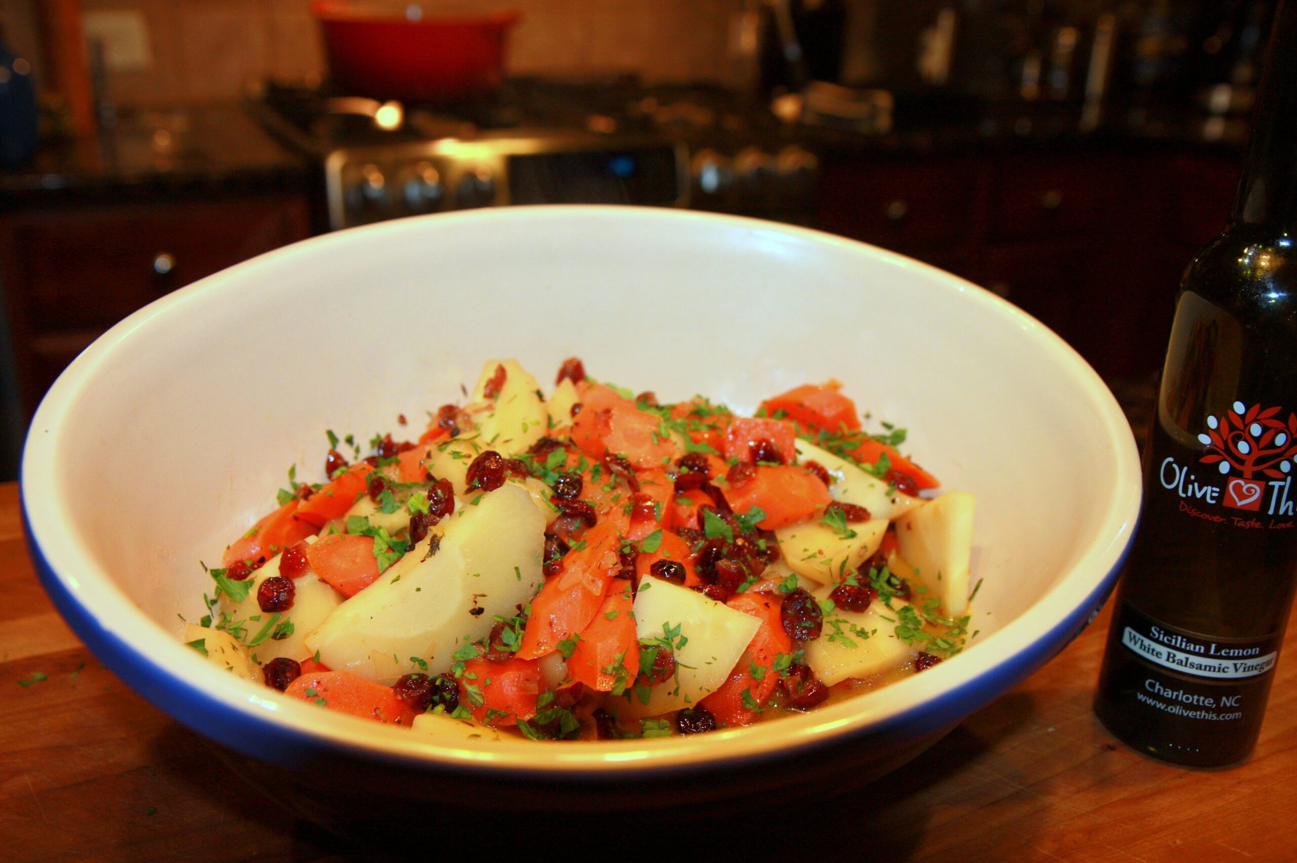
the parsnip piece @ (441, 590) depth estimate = 15.7 inches.
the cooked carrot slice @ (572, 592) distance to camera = 15.7 inches.
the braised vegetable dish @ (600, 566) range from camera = 16.1 inches.
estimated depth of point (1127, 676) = 16.6 inches.
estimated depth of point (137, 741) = 16.2 inches.
